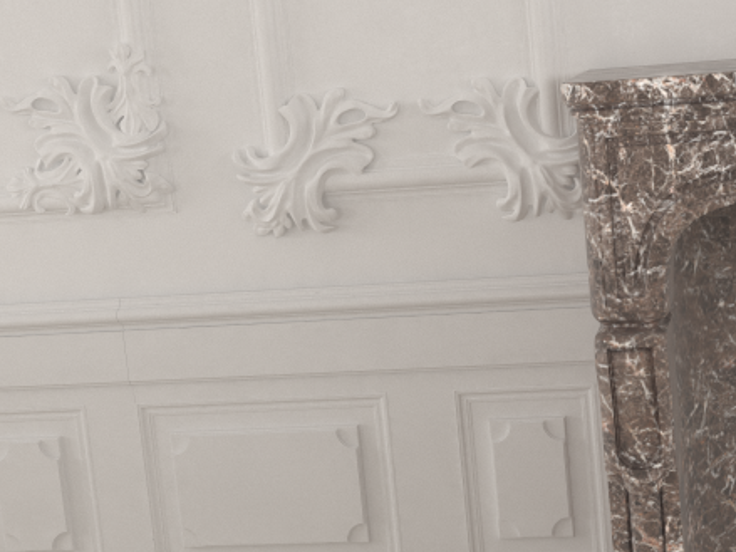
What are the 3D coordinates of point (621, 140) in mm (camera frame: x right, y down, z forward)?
(448, -241, 2592)

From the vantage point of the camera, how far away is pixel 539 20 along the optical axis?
3017 millimetres

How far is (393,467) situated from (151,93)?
972 mm

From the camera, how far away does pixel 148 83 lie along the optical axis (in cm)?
328

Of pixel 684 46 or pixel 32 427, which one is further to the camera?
pixel 32 427

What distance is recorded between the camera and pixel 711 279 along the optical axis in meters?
2.99

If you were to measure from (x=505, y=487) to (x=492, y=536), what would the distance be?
0.42ft

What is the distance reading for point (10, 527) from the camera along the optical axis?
3.56 m

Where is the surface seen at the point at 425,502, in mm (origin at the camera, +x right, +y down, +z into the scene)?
(128, 499, 3302)

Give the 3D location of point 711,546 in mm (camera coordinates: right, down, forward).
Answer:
(716, 564, 3051)

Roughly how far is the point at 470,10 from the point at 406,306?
2.11ft

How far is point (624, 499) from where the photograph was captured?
2735 mm

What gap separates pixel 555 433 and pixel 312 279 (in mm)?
628

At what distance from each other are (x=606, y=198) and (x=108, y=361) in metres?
1.32

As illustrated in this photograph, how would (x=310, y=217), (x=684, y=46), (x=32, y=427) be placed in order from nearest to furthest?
1. (x=684, y=46)
2. (x=310, y=217)
3. (x=32, y=427)

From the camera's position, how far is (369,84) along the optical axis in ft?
10.4

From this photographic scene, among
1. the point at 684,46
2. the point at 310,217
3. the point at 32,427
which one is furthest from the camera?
the point at 32,427

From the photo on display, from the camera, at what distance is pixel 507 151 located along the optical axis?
3104mm

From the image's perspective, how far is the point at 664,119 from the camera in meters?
2.56

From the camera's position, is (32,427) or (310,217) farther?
(32,427)

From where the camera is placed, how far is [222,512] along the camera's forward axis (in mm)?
3421

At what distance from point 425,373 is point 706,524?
685 mm
